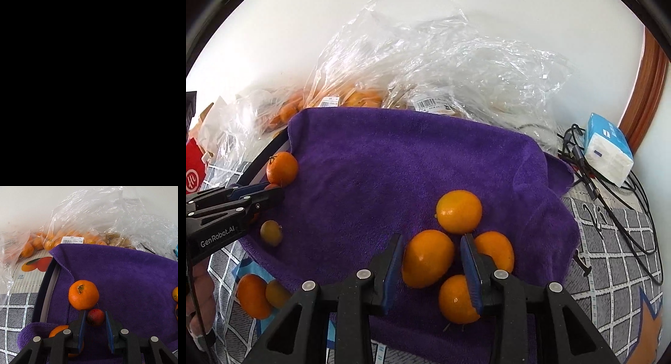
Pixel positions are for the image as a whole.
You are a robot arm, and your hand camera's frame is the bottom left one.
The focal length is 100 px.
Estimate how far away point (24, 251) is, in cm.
19.5
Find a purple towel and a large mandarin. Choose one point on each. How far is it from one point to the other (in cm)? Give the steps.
Purple towel: pixel (129, 275), depth ≈ 19.6 cm
Large mandarin: pixel (83, 294), depth ≈ 11.9 cm
Difference in the image plane ≈ 9.1 cm
Depth difference = 19.6 - 11.9 = 7.7 cm
Straight-line distance = √(difference in the image plane² + depth difference²) = √(9.1² + 7.7²) = 11.9 cm
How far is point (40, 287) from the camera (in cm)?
12.2
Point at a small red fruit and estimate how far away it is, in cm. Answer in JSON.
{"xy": [96, 317], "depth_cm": 11.3}
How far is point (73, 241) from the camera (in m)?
0.21
